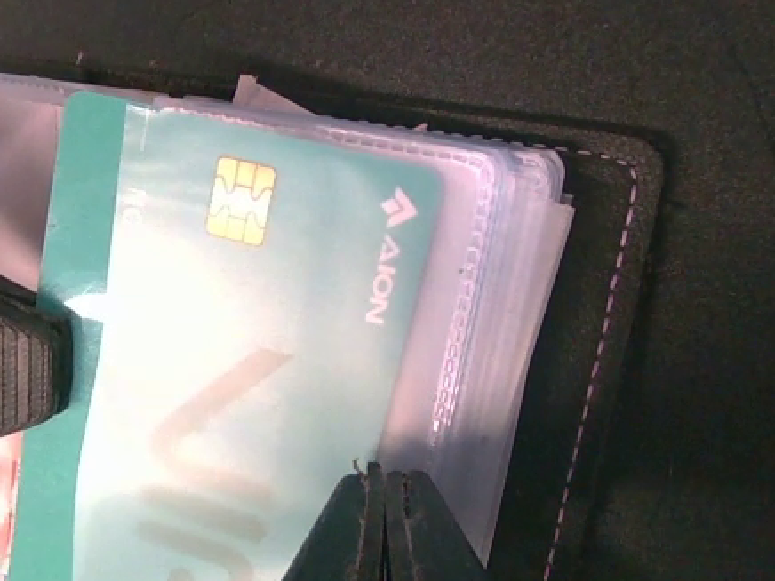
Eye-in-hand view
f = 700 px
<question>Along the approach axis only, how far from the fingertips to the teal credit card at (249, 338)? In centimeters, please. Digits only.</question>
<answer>1.5</answer>
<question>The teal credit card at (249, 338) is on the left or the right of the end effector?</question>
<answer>left</answer>
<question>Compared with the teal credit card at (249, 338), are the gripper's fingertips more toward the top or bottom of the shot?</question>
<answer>bottom</answer>
